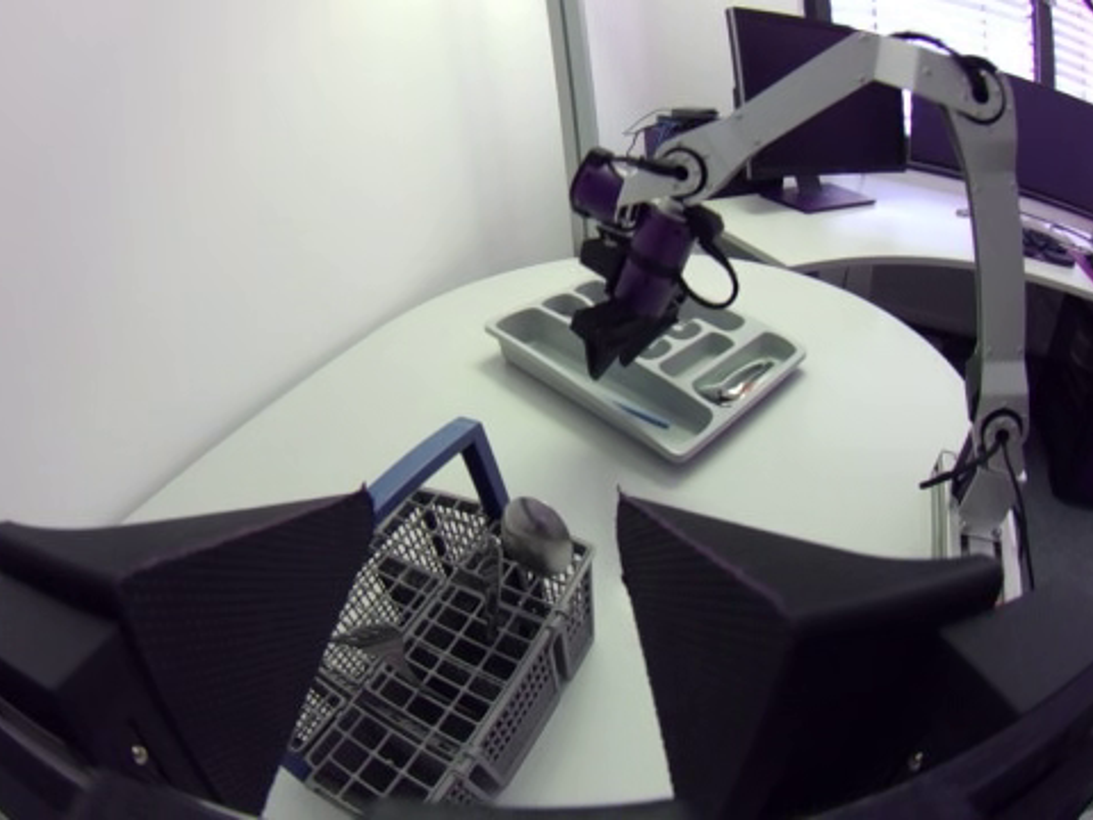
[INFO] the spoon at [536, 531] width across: 4 centimetres
